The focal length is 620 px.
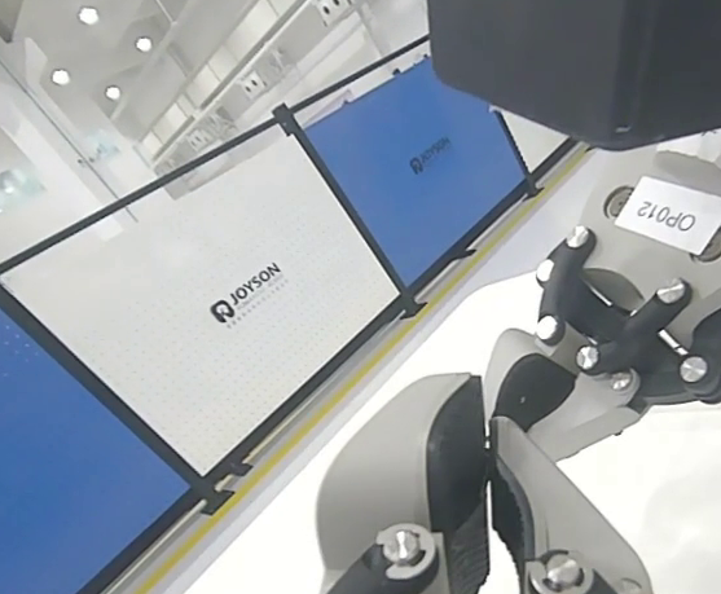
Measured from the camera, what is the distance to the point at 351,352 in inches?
119.31

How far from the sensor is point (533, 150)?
12.093ft

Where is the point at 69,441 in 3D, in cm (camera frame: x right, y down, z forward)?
(-112.4, 59.4, 250.5)

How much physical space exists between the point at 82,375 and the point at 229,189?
3.203 feet

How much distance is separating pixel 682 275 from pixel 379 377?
2.514 meters

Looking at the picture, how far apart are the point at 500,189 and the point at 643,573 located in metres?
3.619

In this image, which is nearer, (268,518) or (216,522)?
(268,518)

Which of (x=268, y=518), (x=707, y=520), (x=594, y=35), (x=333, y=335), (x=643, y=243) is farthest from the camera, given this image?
(x=333, y=335)

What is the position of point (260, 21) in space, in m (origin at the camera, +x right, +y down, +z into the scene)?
(-0.710, -2.129, 5.509)

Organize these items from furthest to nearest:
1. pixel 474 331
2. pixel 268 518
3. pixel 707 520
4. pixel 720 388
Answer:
1. pixel 474 331
2. pixel 268 518
3. pixel 707 520
4. pixel 720 388

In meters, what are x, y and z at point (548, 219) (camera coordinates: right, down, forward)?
(0.991, -0.409, 3.056)

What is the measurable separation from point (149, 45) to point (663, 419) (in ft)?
18.474

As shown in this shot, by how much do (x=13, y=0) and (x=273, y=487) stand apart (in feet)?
13.488

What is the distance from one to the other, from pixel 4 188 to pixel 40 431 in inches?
123.32

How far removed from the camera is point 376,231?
3126 mm

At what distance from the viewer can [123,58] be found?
528.2 cm

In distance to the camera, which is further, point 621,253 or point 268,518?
point 268,518

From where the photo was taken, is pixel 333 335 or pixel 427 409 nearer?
pixel 427 409

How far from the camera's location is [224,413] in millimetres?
2736

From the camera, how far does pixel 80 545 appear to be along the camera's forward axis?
8.184ft

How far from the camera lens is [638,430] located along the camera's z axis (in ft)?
1.106

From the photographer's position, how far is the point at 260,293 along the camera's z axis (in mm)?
2837

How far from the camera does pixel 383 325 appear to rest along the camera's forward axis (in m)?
3.118
